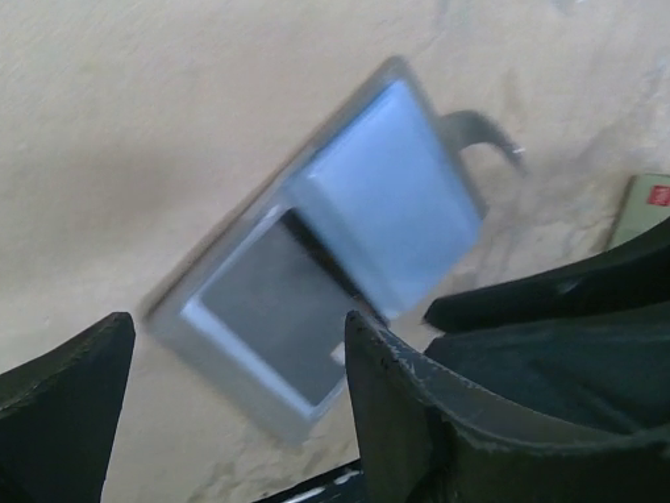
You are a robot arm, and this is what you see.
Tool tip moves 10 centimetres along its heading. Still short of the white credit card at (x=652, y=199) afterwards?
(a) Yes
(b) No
(a)
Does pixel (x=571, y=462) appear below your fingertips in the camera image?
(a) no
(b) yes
(b)
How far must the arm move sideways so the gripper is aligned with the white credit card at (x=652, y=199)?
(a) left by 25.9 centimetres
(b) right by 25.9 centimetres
(b)
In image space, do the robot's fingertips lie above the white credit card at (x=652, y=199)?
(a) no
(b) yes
(a)
